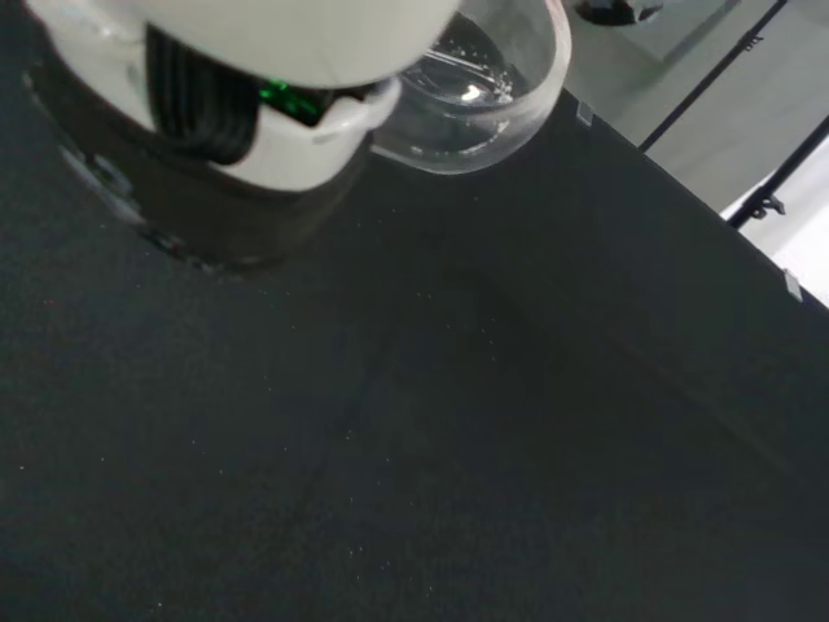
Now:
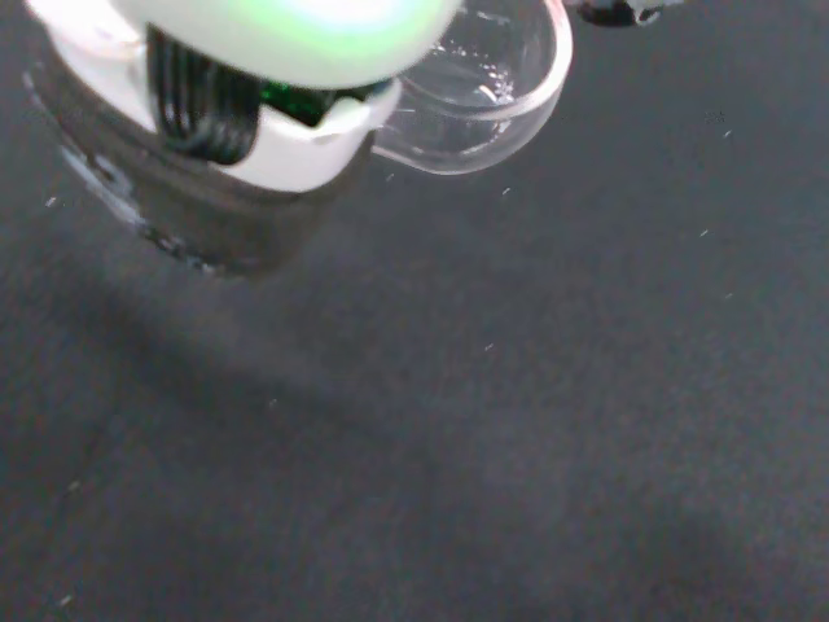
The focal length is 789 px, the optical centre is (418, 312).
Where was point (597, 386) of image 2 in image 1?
out of view
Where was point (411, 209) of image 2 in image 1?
[379, 591]
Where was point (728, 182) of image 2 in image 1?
[598, 566]
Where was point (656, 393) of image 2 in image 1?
out of view
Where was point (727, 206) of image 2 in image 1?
[592, 590]
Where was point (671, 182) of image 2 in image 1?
[557, 566]
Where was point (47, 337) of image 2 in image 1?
out of view
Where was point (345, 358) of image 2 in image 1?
out of view
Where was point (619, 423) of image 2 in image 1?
out of view
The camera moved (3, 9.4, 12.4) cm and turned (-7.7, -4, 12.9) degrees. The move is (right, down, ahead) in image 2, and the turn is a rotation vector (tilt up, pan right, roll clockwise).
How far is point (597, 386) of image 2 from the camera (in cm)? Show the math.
Match in image 1: out of view, so can't triangulate
Depth by eye ≈ 19.2 cm
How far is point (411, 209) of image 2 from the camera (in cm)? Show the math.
Match in image 1: (379, 591)
Lens distortion: small
With the camera's turn undone = (379, 591) rotated by (7.7, 4, -12.9) degrees = (484, 473)
Shift in y = 473 - 209 = 264 px
Pixels from centre = 473 - 312 = 161 px
Depth = (focal length * move down - pixels from centre * move ahead) / shift = (789 * 9.4 - 161 * 12.4) / 264 = (7416.6 - 1996.4) / 264 = 5420.2 / 264 = 20.5 cm
